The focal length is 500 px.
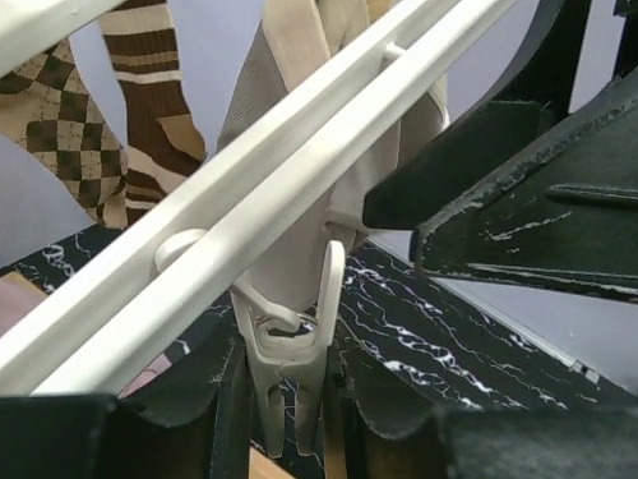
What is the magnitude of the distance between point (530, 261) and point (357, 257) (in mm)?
654

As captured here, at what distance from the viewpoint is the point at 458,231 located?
4.74 inches

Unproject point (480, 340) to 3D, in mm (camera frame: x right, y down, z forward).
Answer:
(221, 139, 686)

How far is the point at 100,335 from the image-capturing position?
7.5 centimetres

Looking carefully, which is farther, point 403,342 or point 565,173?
point 403,342

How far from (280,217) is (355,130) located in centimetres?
2.7

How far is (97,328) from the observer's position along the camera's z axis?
3.15 inches

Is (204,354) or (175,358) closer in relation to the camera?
(204,354)

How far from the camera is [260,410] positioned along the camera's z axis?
0.11m

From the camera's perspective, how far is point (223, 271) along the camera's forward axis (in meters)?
0.09

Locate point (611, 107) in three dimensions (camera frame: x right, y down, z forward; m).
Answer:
(0.066, -0.030, 0.115)

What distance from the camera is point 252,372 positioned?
0.360 feet

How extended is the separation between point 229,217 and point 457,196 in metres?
0.12

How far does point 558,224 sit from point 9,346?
116 millimetres

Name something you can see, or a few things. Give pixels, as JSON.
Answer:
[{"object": "peg", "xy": [292, 332]}]

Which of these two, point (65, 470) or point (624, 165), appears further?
point (624, 165)

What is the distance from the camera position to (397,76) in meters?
0.12

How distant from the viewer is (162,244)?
8.5 centimetres
